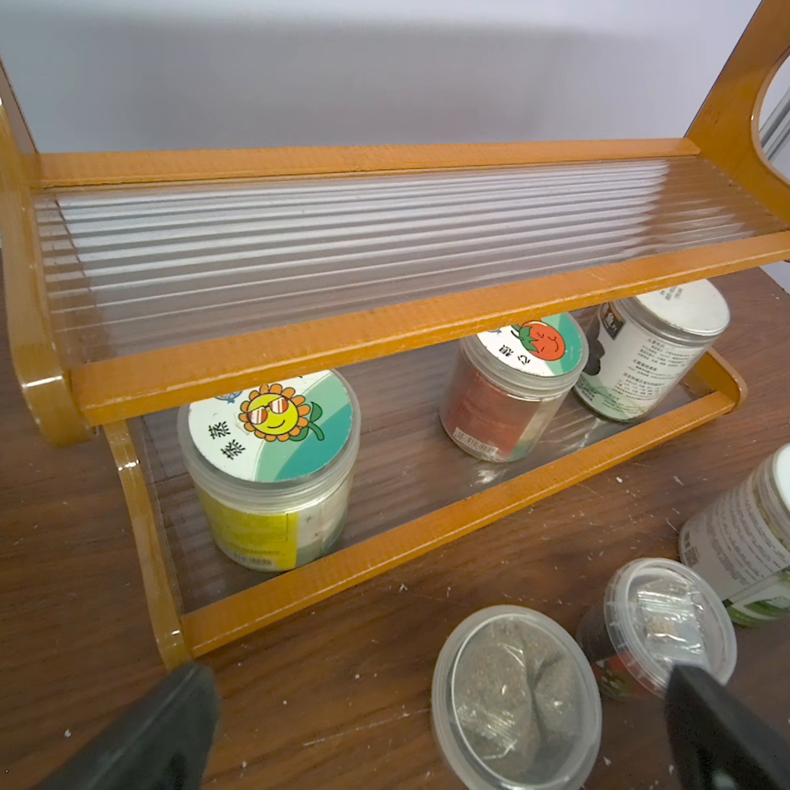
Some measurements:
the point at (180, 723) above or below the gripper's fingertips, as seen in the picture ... below
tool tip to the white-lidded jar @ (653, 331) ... 305 mm
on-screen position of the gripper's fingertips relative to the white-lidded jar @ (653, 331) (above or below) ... below
